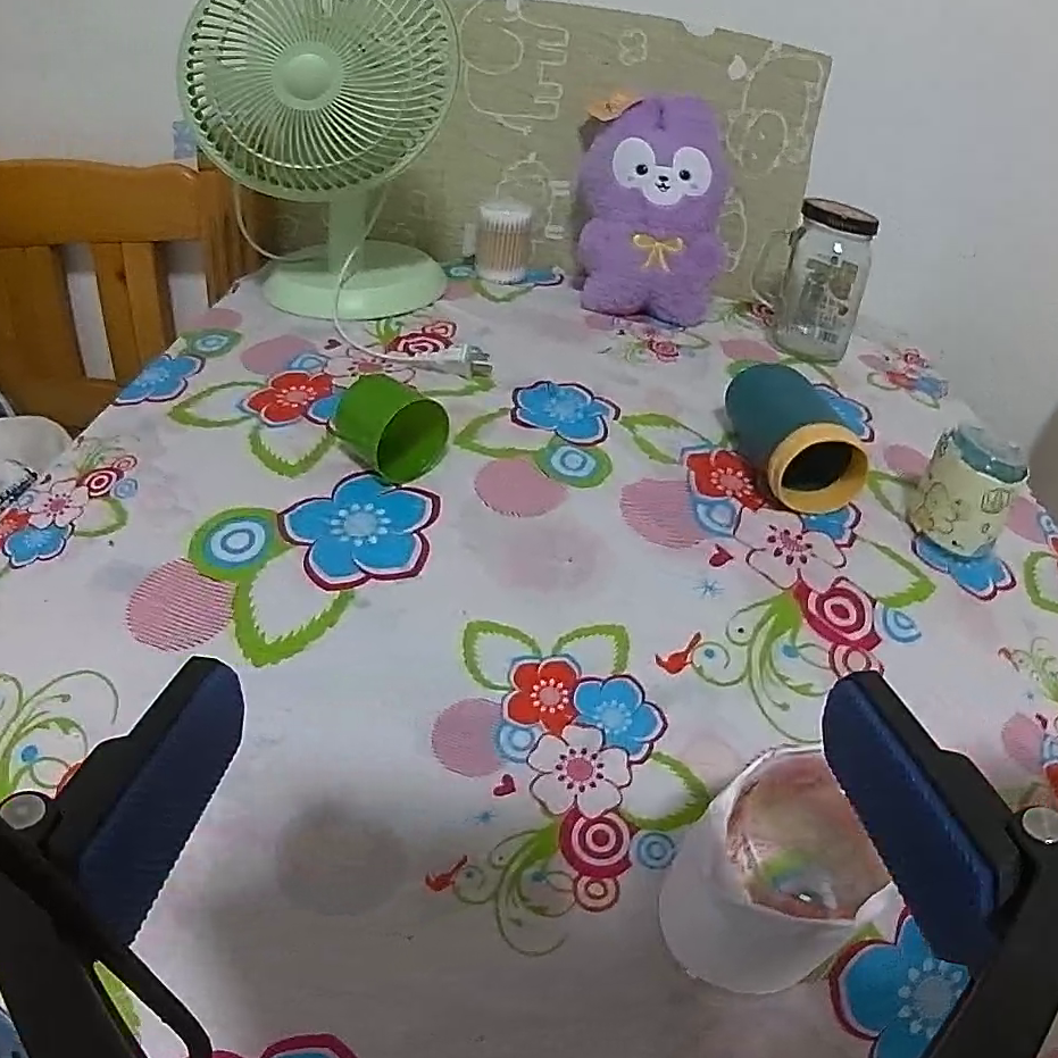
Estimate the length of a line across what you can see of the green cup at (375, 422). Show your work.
Actual size ~ 7.0 cm
Endpoints: (338, 403), (441, 457)
Apparent size = sqrt((441 - 338)**2 + (457 - 403)**2) = 116 px
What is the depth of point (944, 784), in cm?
7.5
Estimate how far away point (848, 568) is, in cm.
37.3
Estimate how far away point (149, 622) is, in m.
0.294
